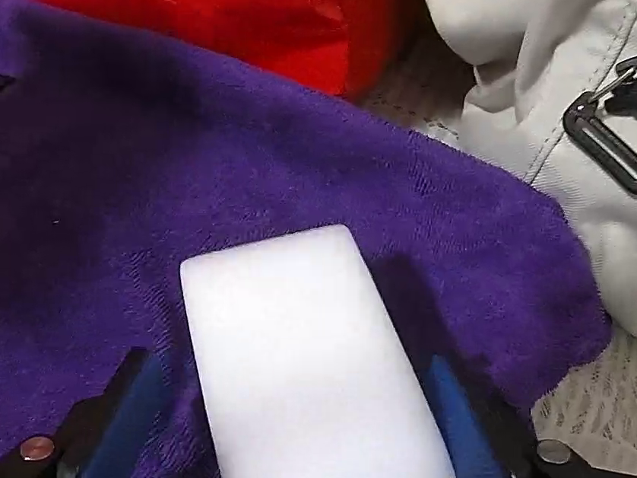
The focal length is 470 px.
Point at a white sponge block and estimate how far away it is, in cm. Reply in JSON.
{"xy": [330, 447], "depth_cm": 9.5}
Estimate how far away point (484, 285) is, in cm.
12.7
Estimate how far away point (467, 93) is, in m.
0.18
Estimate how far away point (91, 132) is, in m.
0.18
